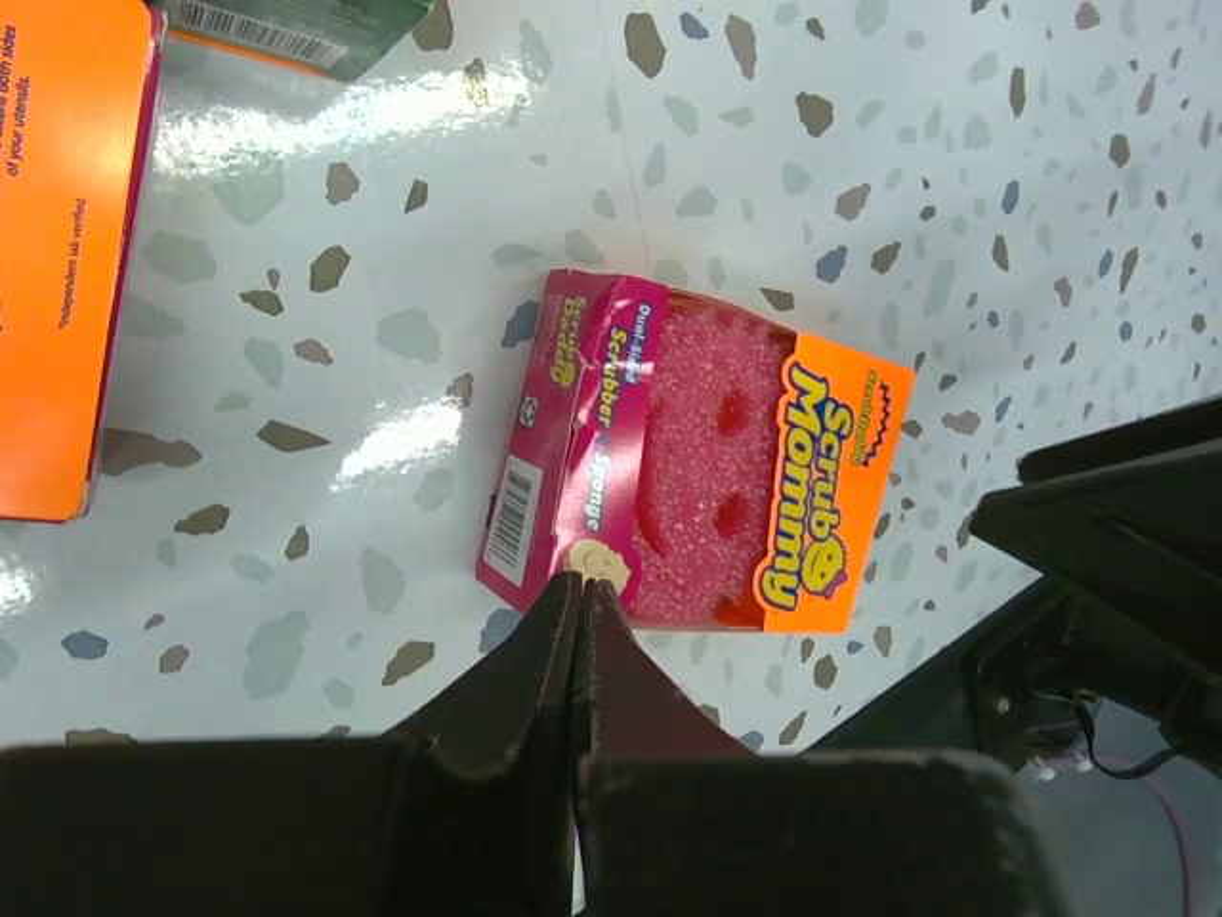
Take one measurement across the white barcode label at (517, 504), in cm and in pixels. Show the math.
Physical size ~ 3.5 cm
Opposite edges: (501, 574), (527, 462)
Size in the image = sqrt((527 - 501)**2 + (574 - 462)**2) = 115 px
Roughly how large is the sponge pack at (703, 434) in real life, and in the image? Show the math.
Physical size ~ 10.1 cm
Opposite edges: (657, 622), (735, 307)
Size in the image = sqrt((735 - 657)**2 + (622 - 307)**2) = 325 px
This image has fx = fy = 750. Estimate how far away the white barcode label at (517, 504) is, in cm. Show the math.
Depth = focal length * physical size / size in the image = 750 * 3.5 / 115 = 22.8 cm
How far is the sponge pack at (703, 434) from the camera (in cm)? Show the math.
Depth = focal length * physical size / size in the image = 750 * 10.1 / 325 = 23.3 cm
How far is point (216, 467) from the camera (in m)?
0.20
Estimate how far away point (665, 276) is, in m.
0.26
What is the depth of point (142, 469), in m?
0.19
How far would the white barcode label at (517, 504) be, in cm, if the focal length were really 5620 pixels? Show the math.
Depth = focal length * physical size / size in the image = 5620 * 3.5 / 115 = 171.0 cm
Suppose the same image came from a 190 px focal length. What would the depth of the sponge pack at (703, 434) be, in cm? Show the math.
Depth = focal length * physical size / size in the image = 190 * 10.1 / 325 = 5.9 cm
